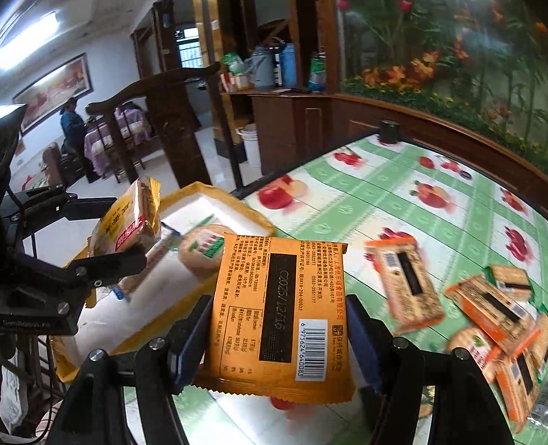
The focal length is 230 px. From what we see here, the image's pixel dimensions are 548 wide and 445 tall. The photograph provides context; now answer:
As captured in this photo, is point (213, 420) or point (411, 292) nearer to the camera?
point (213, 420)

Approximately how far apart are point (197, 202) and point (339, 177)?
254 mm

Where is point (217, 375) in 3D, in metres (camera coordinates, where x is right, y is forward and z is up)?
(-0.026, 0.084, -0.069)

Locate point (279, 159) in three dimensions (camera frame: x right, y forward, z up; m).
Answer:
(0.042, 1.678, 0.477)

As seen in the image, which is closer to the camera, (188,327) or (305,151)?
(188,327)

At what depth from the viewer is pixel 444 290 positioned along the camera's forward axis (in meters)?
0.201

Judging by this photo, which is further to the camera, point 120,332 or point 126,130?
point 126,130

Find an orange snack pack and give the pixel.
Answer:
[281, 313]

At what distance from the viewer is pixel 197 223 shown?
313mm

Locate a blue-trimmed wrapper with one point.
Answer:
(163, 243)

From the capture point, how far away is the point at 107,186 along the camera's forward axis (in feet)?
7.654

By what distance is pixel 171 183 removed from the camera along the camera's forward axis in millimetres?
2065

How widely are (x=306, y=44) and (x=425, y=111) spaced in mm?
872

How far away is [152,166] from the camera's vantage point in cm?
252.6

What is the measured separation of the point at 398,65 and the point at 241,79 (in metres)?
1.191

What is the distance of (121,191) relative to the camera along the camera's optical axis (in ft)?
7.019

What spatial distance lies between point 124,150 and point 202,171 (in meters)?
0.269

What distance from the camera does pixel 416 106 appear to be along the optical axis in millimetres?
928

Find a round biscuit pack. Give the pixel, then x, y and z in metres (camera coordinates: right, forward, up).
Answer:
(202, 254), at (-0.088, 0.266, -0.039)

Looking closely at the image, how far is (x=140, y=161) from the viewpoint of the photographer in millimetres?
2540
